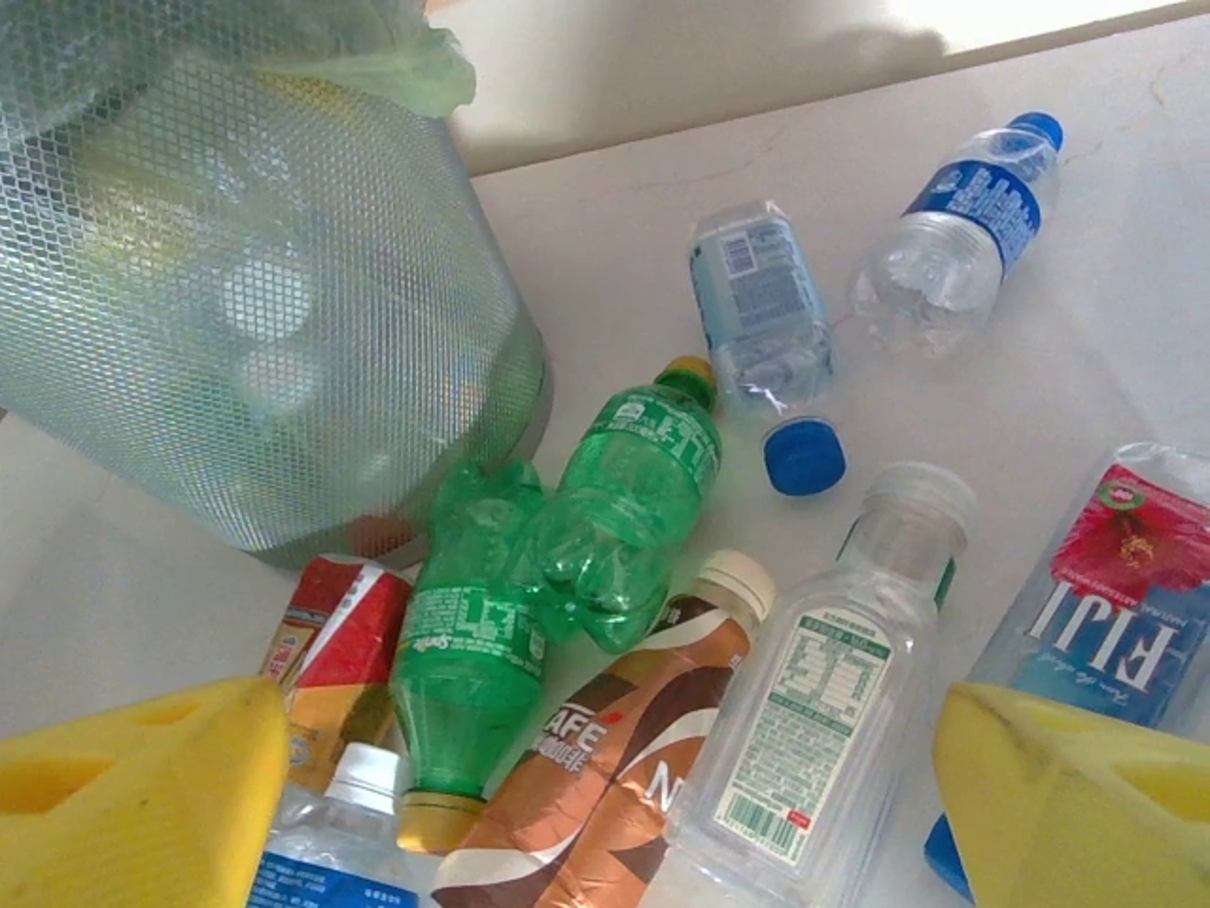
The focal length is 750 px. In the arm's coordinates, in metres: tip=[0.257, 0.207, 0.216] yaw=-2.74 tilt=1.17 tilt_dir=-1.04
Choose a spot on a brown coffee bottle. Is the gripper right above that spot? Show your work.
Brown coffee bottle: pixel (624, 738)
Going straight down, the gripper lands at: (772, 897)
Offset right in the picture ≈ -0.042 m
Offset up in the picture ≈ 0.048 m
Picture right, in the arm's axes = (cos(yaw), sin(yaw)) = (cos(-2.74), sin(-2.74)) = (-0.920, -0.391)
Picture up, in the arm's axes = (-sin(yaw), cos(yaw)) = (0.391, -0.920)
Move = offset right × picture right + offset up × picture up = -0.042 × (-0.920, -0.391) + 0.048 × (0.391, -0.920) = (0.057, -0.028) m
Goal = tip + move = (0.257, 0.207) + (0.057, -0.028) = (0.314, 0.179) m
Length of the move = √(0.057² + (-0.028)²) = 0.064 m
Lined up (within 0.02 m)? 0.064 ≥ 0.02, so no
